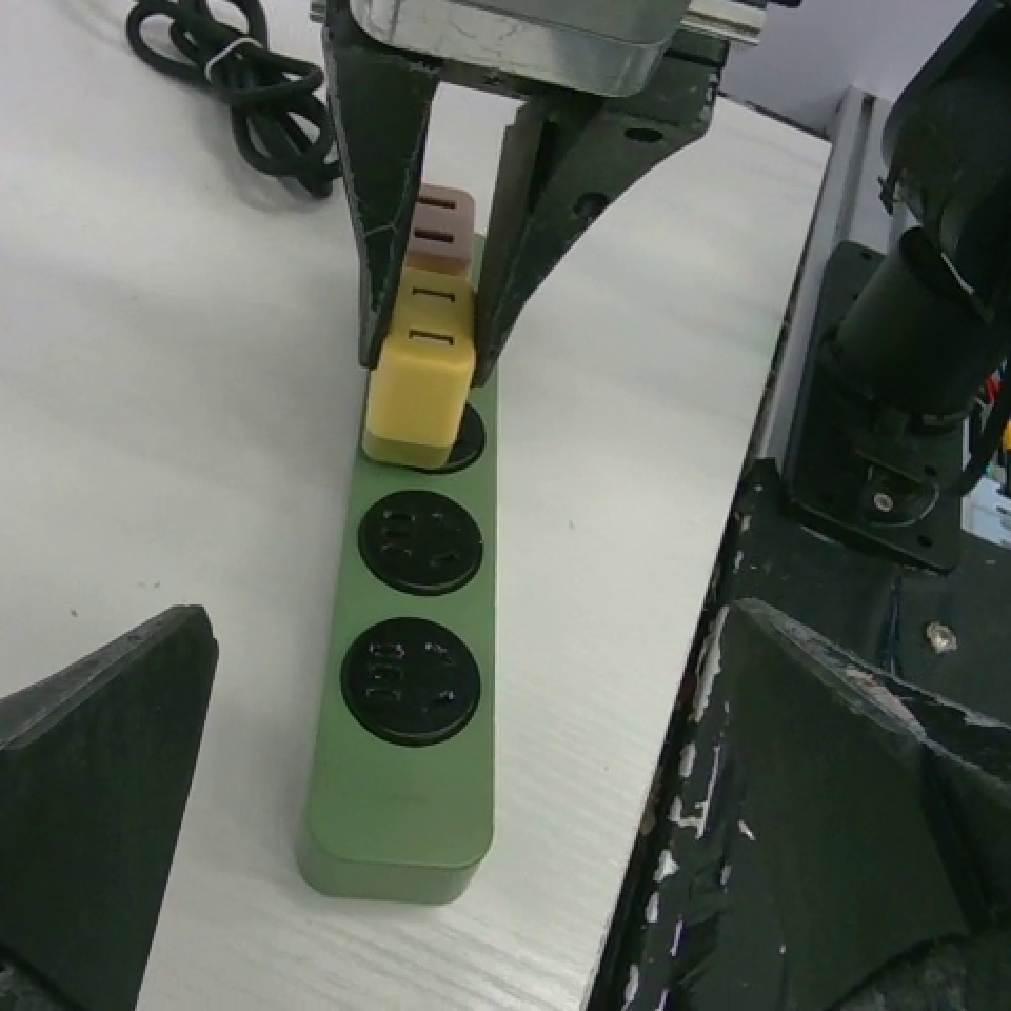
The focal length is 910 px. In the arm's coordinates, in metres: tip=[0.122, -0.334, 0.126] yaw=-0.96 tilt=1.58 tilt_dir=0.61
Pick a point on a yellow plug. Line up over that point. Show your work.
Yellow plug: pixel (418, 384)
Spot straight below the gripper: (400, 821)
Gap right in the image ≈ -0.005 m
Gap up in the image ≈ 0.106 m
Image right, in the arm's axes = (cos(yaw), sin(yaw)) = (cos(-0.96), sin(-0.96)) = (0.574, -0.819)
Image up, in the arm's axes = (-sin(yaw), cos(yaw)) = (0.819, 0.574)
Move = gap right × image right + gap up × image up = -0.005 × (0.574, -0.819) + 0.106 × (0.819, 0.574) = (0.084, 0.065) m
New position = tip + move = (0.122, -0.334) + (0.084, 0.065) = (0.206, -0.269) m
Length of the move = √(0.084² + 0.065²) = 0.106 m
Already lined up (within 0.02 m)? 0.106 ≥ 0.02, so no
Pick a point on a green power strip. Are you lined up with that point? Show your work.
Green power strip: pixel (401, 809)
Spot straight below the gripper: (400, 821)
Gap right in the image ≈ 0.000 m
Gap up in the image ≈ 0.002 m
Image right, in the arm's axes = (cos(yaw), sin(yaw)) = (cos(-0.96), sin(-0.96)) = (0.574, -0.819)
Image up, in the arm's axes = (-sin(yaw), cos(yaw)) = (0.819, 0.574)
Move = gap right × image right + gap up × image up = 0.000 × (0.574, -0.819) + 0.002 × (0.819, 0.574) = (0.002, 0.001) m
New position = tip + move = (0.122, -0.334) + (0.002, 0.001) = (0.124, -0.333) m
Length of the move = √(0.002² + 0.001²) = 0.002 m
Lined up (within 0.02 m)? 0.002 < 0.02, so yes
